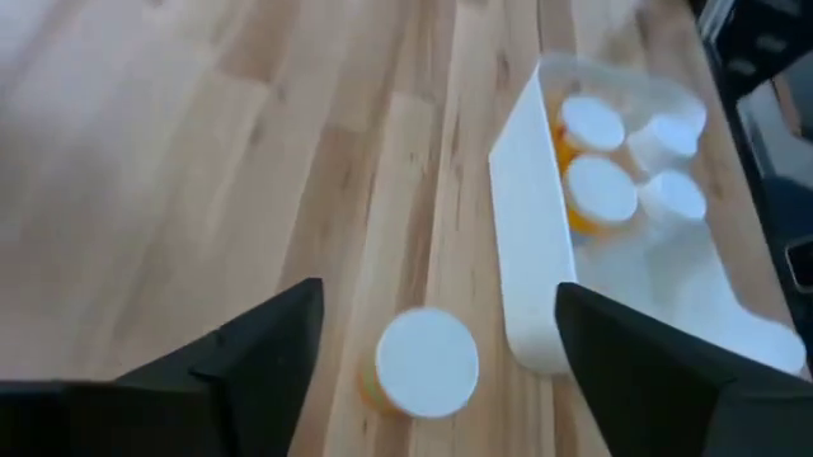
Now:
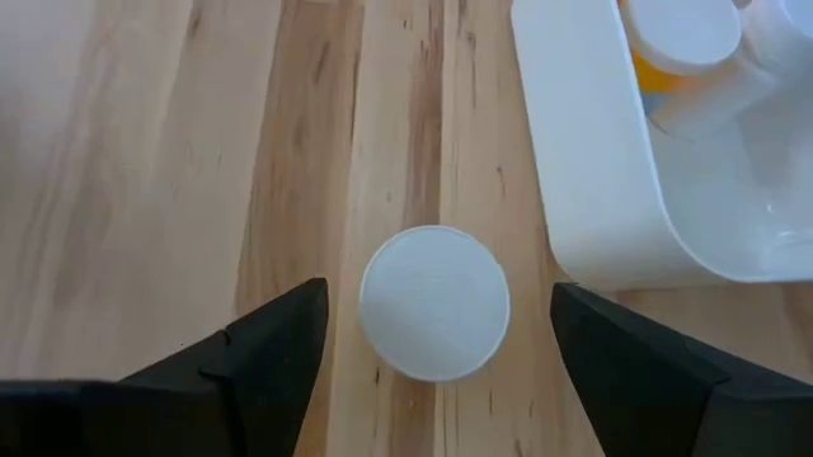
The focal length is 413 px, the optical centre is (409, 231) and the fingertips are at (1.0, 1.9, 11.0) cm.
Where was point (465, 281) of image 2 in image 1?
[451, 349]
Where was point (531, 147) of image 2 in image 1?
[496, 259]
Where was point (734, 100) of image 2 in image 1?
[637, 244]
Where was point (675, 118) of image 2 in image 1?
[597, 252]
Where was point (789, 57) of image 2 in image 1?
[667, 221]
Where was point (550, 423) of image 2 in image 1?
out of view
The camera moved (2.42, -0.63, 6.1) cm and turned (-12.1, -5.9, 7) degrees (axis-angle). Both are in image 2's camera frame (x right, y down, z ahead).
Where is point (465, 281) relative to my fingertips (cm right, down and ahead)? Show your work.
In image 1: (451, 349)
Lens distortion: small
Corrected for the turn = (451, 349) rotated by (12.1, 5.9, -7) degrees = (501, 252)
Shift in x = 501 − 465 = 36 px
Pixels from centre = 501 − 409 = 92 px
Depth = (focal length × move right − pixels from centre × move ahead) / shift = (413 × 2.42 − 92 × 6.1) / 36 = (999.46 − 561.2) / 36 = 438.26 / 36 = 12.2 cm
Right of the camera = (x − centre x) × depth / focal length = (465 − 409) × 12.2 / 413 = 1.7 cm
Down from the camera = (y − centre y) × depth / focal length = (281 − 231) × 12.2 / 413 = 1.5 cm
Offset = (right, down, depth) − fingertips = (1.7, 1.5, 12.2) − (1.0, 1.9, 11.0) = (0.7, -0.4, 1.2) cm
Between the fingers? maybe
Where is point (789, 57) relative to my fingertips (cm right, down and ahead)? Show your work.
In image 1: (667, 221)
Lens distortion: small
Corrected for the turn = (667, 221) rotated by (12.1, 5.9, -7) degrees = (733, 89)
Shift in x = 733 − 789 = -56 px
Pixels from centre = 733 − 409 = 324 px
Depth = (focal length × move right − pixels from centre × move ahead) / shift = (413 × 2.42 − 324 × 6.1) / (-56) = (999.46 − 1976.4) / (-56) = -976.94 / (-56) = 17.4 cm
Right of the camera ≈ 16.2 cm
Down from the camera ≈ -7.5 cm
Offset = (right, down, depth) − fingertips = (16.2, -7.5, 17.4) − (1.0, 1.9, 11.0) = (15.2, -9.4, 6.4) cm
Between the fingers? no
